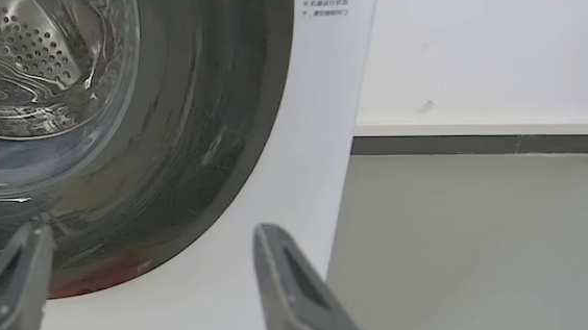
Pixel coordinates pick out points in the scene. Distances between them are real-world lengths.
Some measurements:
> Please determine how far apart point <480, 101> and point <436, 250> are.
36.2cm
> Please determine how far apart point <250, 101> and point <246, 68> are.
2.3cm
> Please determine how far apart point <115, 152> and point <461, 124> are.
88.4cm
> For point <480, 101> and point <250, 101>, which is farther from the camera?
point <480, 101>
